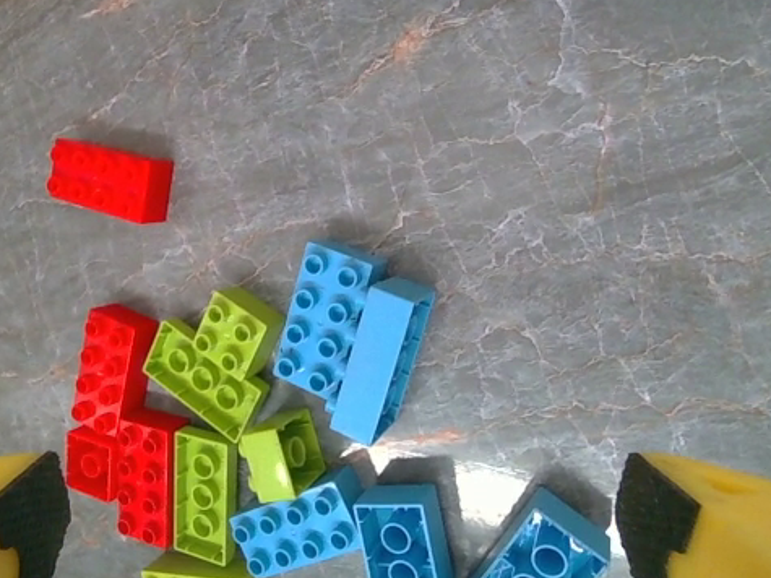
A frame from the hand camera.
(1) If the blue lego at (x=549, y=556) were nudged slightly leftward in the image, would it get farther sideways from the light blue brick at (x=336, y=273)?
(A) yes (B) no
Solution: (B)
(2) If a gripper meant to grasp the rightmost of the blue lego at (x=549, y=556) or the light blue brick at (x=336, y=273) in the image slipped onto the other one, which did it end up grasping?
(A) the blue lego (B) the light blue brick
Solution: (B)
